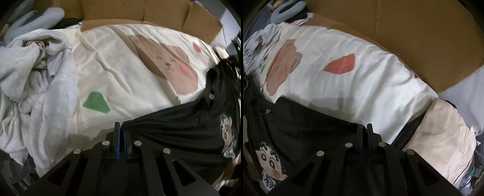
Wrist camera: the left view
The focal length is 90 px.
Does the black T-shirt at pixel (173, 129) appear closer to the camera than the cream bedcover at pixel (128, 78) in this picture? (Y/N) Y.
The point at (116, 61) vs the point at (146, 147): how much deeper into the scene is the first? Around 5.8 inches.
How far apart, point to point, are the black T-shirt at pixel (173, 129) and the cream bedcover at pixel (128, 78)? Around 5.7 inches.
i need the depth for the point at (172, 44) Around 9.8 inches.
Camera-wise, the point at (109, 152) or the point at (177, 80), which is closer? The point at (109, 152).
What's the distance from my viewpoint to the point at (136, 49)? Around 9.2 inches.
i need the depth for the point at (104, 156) Around 2.5 inches.
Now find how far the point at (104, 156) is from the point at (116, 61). Around 8.3 inches.
